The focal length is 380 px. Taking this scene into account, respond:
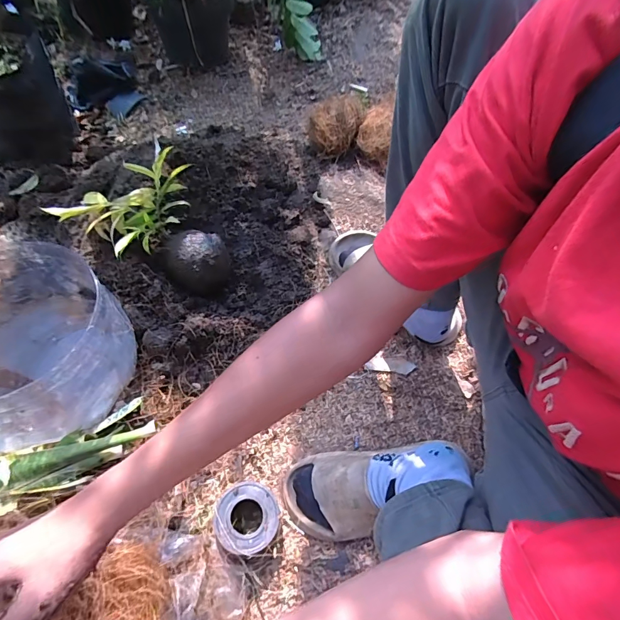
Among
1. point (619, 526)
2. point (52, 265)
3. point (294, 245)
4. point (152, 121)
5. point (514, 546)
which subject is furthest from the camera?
point (152, 121)

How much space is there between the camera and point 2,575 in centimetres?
26.9

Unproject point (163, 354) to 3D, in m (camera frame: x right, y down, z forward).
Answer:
(-0.227, 0.068, 0.589)

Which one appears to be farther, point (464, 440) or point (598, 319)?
point (464, 440)

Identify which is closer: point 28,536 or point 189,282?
point 28,536

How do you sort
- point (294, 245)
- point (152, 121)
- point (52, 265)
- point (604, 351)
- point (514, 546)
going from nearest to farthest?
point (604, 351), point (514, 546), point (52, 265), point (294, 245), point (152, 121)

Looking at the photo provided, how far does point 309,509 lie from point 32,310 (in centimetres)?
53.2

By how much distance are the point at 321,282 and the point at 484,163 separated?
17.92 inches

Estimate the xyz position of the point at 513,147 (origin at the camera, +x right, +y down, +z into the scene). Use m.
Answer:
(0.127, -0.102, 0.238)

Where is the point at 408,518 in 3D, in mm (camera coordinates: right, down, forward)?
(100, 213, 389)

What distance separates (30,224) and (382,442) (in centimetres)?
73.7

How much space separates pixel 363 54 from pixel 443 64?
895 mm

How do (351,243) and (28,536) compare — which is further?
(351,243)

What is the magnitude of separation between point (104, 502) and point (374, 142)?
72.0 cm

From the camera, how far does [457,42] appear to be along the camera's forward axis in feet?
1.061

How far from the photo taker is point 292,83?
3.299 ft

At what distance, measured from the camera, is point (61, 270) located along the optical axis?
57.4 cm

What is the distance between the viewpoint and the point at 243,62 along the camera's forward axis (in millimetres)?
1058

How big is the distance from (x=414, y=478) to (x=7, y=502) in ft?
1.578

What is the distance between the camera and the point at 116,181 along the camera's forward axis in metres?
0.694

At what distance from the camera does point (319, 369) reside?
328 millimetres

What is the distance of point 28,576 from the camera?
0.269 m

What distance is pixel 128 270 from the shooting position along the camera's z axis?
61.4cm
